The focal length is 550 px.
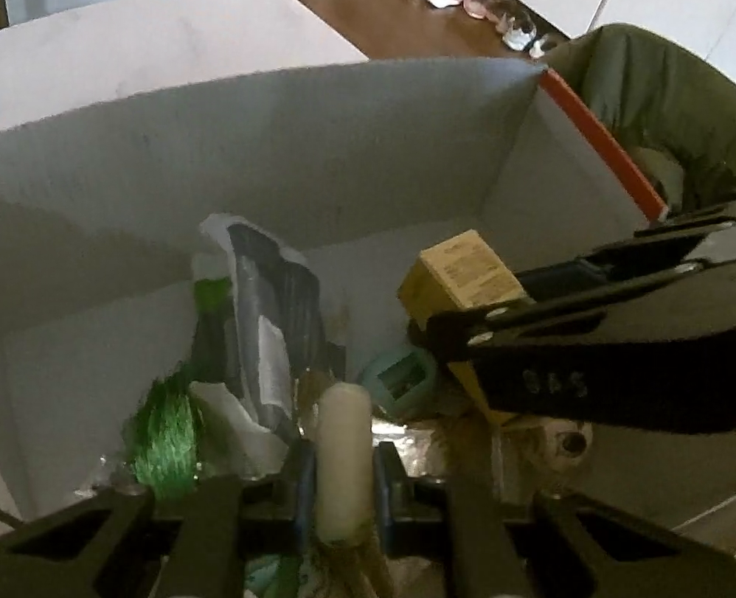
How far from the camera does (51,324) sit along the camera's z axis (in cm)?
22.4

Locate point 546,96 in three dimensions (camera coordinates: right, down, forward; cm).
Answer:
(8.3, -9.4, 23.3)

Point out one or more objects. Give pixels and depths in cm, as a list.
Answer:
- cardboard box [228, 147]: 20.2 cm
- cream cylinder [342, 456]: 13.7 cm

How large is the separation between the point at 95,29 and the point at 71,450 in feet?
1.09

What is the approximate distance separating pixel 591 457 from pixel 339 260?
15.2cm

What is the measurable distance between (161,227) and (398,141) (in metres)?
0.11

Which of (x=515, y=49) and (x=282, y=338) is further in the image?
(x=515, y=49)

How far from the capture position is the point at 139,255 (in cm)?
22.4

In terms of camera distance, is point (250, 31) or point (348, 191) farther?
point (250, 31)

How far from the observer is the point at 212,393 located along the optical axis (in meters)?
0.16

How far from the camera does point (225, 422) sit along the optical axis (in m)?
0.16

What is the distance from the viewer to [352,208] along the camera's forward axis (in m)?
0.26

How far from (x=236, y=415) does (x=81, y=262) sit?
0.11 metres

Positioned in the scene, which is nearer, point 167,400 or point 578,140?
point 167,400

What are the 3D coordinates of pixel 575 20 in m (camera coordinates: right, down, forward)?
(0.723, -0.971, 1.639)

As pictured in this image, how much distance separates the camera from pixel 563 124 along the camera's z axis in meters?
0.23

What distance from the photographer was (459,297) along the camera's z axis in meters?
0.19

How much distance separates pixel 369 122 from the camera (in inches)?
8.78
